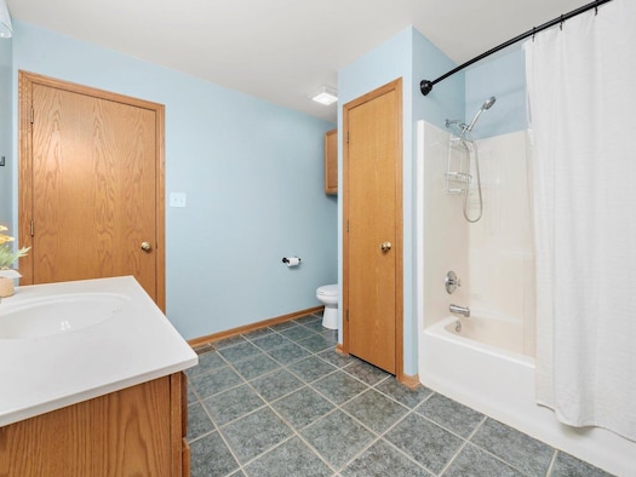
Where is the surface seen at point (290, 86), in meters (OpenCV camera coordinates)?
(-0.25, -1.39, 2.59)

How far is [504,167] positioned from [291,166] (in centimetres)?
197

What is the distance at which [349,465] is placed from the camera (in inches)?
50.4

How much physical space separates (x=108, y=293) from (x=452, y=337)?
6.15ft

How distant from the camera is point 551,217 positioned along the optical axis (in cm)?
131

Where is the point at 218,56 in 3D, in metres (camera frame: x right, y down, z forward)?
(-0.75, -1.38, 2.16)

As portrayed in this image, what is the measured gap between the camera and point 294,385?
6.22 ft

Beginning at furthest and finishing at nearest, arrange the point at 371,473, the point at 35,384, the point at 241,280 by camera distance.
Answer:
the point at 241,280
the point at 371,473
the point at 35,384

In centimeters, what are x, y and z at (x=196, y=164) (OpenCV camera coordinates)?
(-104, -65, 248)

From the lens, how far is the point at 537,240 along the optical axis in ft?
4.49

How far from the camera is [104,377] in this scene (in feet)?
1.96

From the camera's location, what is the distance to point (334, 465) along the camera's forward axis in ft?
4.21

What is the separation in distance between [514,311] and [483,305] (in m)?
0.20

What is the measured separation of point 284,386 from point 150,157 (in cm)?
198

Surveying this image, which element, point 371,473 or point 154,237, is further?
point 154,237

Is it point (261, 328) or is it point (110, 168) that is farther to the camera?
point (261, 328)

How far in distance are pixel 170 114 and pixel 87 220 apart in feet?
3.34

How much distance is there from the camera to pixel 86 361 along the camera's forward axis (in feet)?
2.14

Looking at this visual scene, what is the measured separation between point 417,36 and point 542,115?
99 centimetres

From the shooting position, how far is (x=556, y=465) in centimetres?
125

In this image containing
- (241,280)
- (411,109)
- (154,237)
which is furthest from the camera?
(241,280)

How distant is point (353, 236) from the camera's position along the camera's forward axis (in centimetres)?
224
